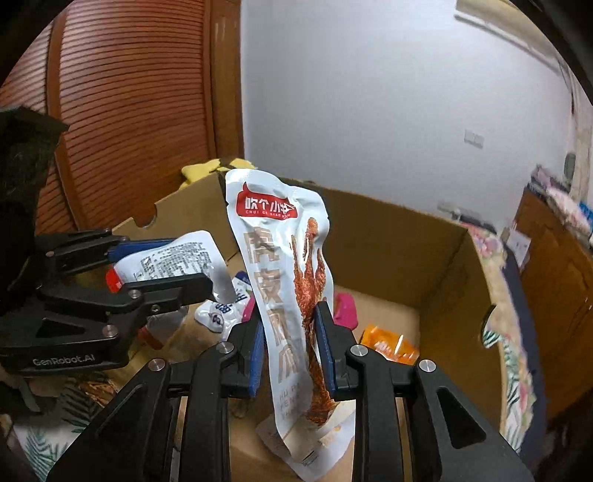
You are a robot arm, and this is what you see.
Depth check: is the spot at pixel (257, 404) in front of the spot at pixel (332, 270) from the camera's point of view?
Yes.

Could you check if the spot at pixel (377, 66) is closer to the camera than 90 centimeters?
No.

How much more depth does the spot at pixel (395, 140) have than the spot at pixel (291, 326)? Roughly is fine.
135 centimeters.

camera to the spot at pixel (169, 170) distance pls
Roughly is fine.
80 centimeters.

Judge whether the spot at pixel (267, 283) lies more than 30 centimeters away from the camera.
No.

